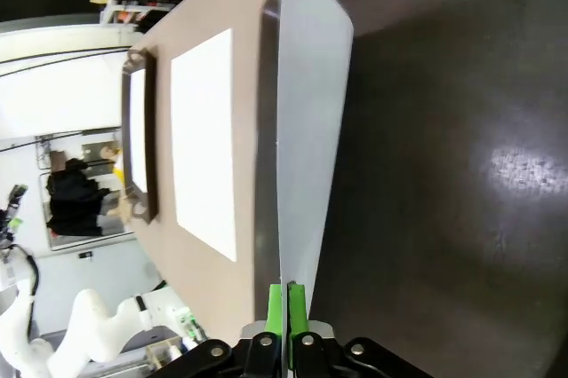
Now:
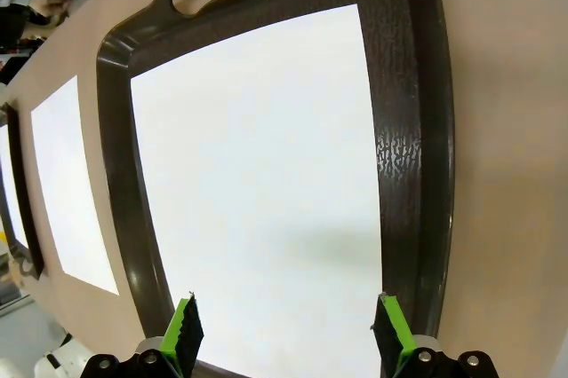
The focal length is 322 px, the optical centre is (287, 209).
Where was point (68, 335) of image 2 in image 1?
[163, 282]
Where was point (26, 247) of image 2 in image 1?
[143, 190]
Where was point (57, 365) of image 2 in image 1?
[143, 308]
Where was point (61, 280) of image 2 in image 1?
[172, 230]
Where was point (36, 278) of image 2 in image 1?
[147, 222]
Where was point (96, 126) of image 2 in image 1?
[249, 83]
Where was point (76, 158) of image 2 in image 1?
[219, 113]
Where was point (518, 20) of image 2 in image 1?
out of view
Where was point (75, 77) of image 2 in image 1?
[229, 30]
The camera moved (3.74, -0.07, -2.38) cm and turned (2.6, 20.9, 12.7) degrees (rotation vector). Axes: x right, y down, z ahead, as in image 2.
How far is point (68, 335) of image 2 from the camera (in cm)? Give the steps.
Match in image 1: (163, 282)
Lens distortion: too large to triangulate
Depth ≈ 81.2 cm
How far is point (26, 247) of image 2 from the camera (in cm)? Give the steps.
Match in image 1: (143, 190)
Lens distortion: too large to triangulate
Depth ≈ 59.6 cm
